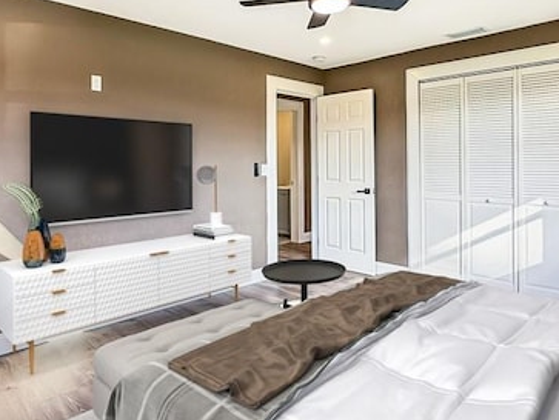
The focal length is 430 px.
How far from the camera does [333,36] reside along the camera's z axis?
3.93 m

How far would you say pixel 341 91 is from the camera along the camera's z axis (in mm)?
5236

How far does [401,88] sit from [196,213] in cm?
261

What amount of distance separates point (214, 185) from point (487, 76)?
288 cm

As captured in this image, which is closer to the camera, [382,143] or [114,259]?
[114,259]

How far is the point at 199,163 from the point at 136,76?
100cm

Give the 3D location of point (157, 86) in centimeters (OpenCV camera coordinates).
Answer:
(-110, -113, 380)

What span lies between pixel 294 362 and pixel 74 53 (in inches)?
119

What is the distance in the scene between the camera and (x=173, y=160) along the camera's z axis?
3.92 metres

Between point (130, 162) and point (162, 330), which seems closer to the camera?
point (162, 330)

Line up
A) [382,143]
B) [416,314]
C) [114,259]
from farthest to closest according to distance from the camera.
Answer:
[382,143], [114,259], [416,314]

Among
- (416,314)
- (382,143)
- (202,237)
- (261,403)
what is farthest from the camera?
(382,143)

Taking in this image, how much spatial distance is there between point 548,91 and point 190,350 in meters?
3.68

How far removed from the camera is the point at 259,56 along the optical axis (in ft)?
15.0

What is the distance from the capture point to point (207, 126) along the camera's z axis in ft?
13.8

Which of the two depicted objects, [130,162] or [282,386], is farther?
[130,162]

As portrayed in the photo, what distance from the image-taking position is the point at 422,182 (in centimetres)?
457

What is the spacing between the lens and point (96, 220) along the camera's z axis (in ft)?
11.5

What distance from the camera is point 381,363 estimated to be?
4.89 feet

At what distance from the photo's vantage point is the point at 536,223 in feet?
12.6

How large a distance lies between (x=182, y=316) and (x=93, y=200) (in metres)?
1.22

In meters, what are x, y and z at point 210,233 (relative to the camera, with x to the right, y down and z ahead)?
(-0.62, 0.19, 3.91)

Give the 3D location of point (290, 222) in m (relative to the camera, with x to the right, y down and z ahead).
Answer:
(0.18, 0.17, 7.15)
